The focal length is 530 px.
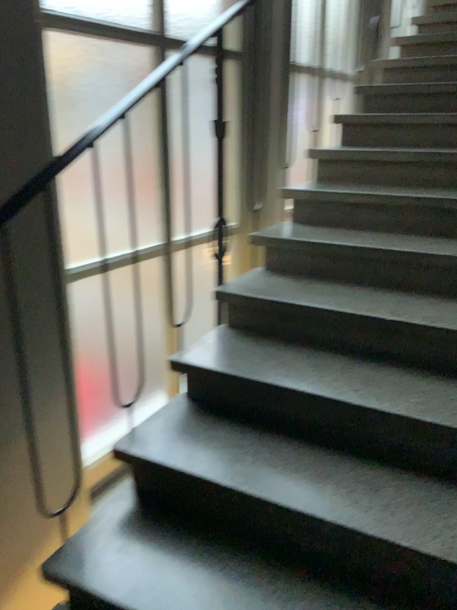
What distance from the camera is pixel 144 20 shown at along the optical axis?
2187mm

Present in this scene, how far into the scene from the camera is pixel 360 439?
153 cm

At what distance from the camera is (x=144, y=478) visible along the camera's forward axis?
1514 millimetres

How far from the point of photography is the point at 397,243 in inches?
77.7

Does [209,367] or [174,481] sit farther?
[209,367]

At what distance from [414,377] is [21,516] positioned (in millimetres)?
1335

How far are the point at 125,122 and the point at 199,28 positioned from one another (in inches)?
23.3

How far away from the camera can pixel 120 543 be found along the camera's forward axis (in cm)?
141

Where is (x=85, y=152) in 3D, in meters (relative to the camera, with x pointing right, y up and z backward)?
(-0.54, 0.58, -1.99)

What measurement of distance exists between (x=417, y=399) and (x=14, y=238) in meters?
1.24

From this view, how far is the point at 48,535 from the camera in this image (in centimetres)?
169

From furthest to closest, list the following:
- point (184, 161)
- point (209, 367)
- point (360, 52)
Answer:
point (360, 52) > point (184, 161) > point (209, 367)

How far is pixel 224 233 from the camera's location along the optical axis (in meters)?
2.27

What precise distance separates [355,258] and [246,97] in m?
0.94

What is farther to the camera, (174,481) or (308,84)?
(308,84)

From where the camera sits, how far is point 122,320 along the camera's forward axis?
2.47 metres

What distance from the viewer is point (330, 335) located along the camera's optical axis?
1.82m

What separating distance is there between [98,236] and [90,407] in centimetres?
80

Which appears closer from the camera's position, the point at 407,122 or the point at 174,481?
the point at 174,481

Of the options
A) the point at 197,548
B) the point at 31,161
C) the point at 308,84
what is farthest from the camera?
the point at 308,84

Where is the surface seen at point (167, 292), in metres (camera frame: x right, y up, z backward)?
(-0.29, 0.06, -2.48)

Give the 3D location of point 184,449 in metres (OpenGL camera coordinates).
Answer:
(-0.13, -0.42, -1.55)

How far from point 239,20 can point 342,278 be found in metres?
1.41
